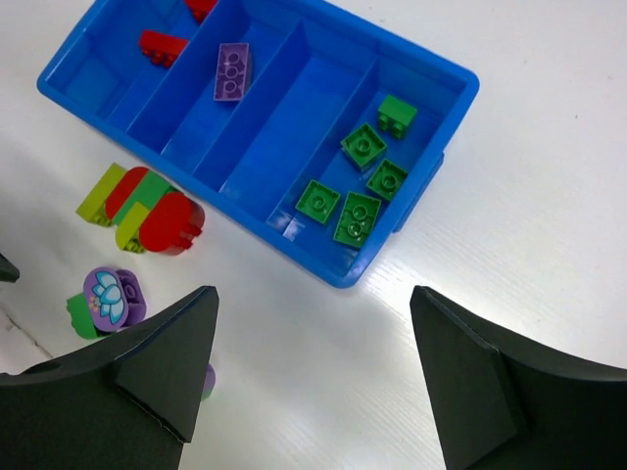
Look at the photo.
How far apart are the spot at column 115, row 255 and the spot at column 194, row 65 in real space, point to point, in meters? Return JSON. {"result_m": 0.212}
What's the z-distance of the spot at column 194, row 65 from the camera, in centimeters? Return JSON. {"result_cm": 38.1}
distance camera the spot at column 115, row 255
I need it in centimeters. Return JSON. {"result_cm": 40.3}
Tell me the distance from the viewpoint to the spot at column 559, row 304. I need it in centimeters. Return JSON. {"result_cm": 33.7}
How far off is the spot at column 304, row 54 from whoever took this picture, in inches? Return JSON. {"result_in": 15.3}
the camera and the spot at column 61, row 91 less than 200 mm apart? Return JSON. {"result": false}
